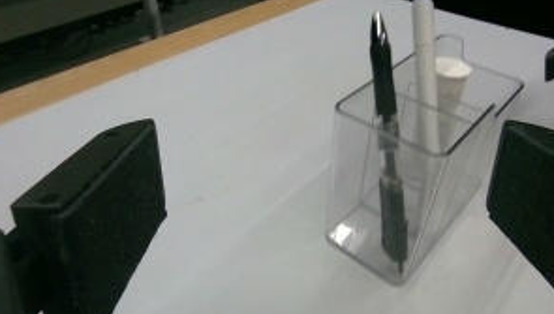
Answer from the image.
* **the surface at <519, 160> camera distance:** 88 millimetres
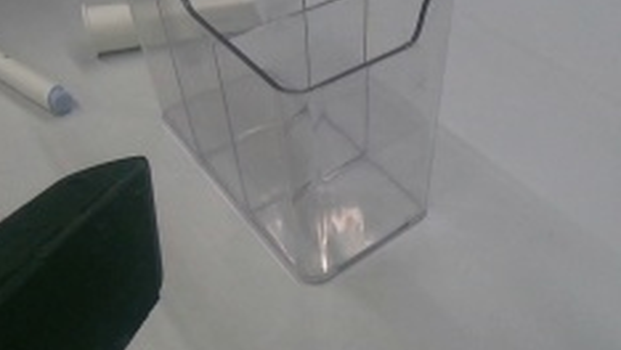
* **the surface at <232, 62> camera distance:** 167 millimetres
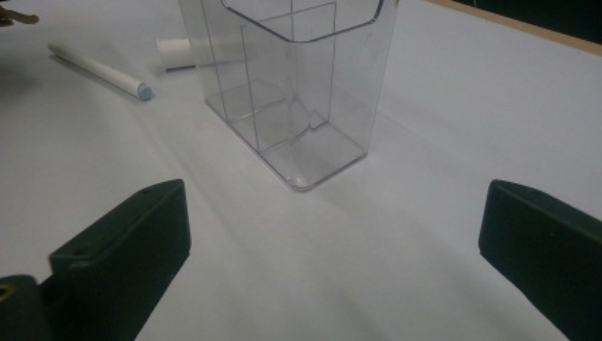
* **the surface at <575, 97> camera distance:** 251 millimetres
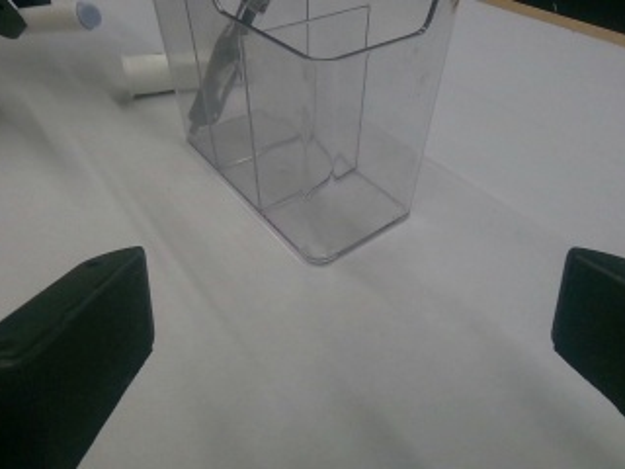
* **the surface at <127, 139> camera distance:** 244 millimetres
